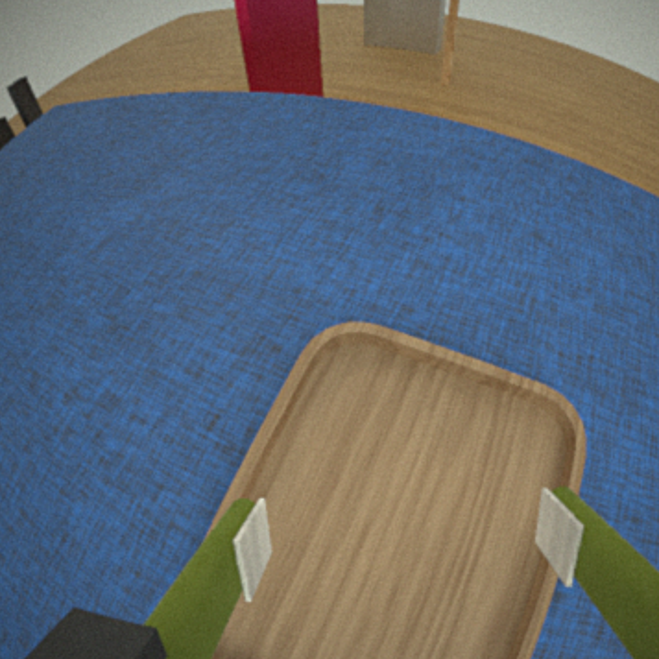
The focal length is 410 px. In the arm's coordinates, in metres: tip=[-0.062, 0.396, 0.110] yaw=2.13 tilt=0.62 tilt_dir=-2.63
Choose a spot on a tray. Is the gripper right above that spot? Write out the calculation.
Tray: at (399, 543)
Going straight down, the gripper lands at: (394, 540)
Error right in the picture ≈ 0.003 m
Error up in the picture ≈ -0.002 m
Picture right, in the arm's axes = (cos(yaw), sin(yaw)) = (cos(2.13), sin(2.13)) = (-0.531, 0.848)
Picture up, in the arm's axes = (-sin(yaw), cos(yaw)) = (-0.848, -0.531)
Move = error right · picture right + error up · picture up = 0.003 · (-0.531, 0.848) + (-0.002) · (-0.848, -0.531) = (0.000, 0.004) m
Goal = tip + move = (-0.062, 0.396) + (0.000, 0.004) = (-0.062, 0.400) m
Distance to move = √(0.000² + 0.004²) = 0.004 m
Lined up (within 0.02 m)? 0.004 < 0.02, so yes
